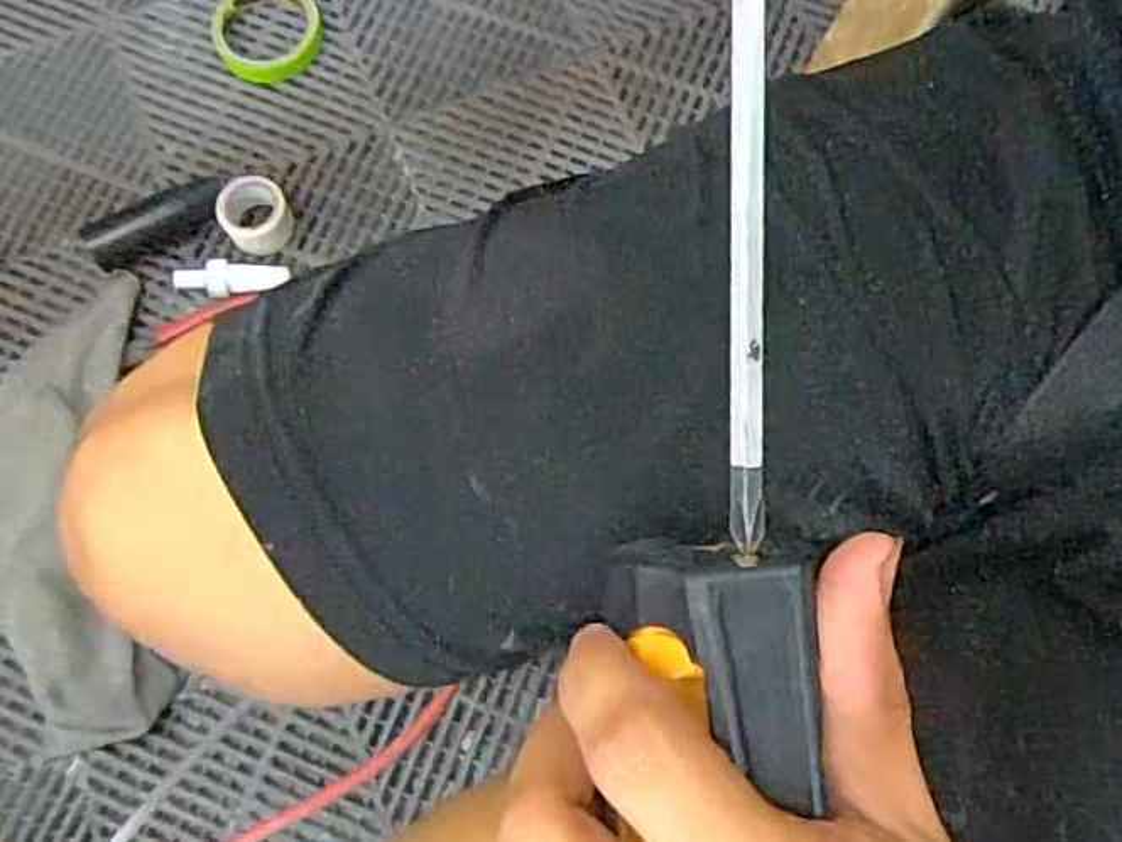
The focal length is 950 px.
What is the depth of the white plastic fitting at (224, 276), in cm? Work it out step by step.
Edge pixels: (172, 277), (292, 277)
Physical size ≈ 10.0 cm
Size in the image = 292 - 172 = 120 px
Distance = focal length × physical size / size in the image = 950 × 10.0 / 120 = 79.2 cm
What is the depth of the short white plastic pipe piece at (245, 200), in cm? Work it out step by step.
Edge pixels: (255, 174), (255, 256)
Physical size ≈ 6.8 cm
Size in the image = 256 - 174 = 82 px
Distance = focal length × physical size / size in the image = 950 × 6.8 / 82 = 78.8 cm
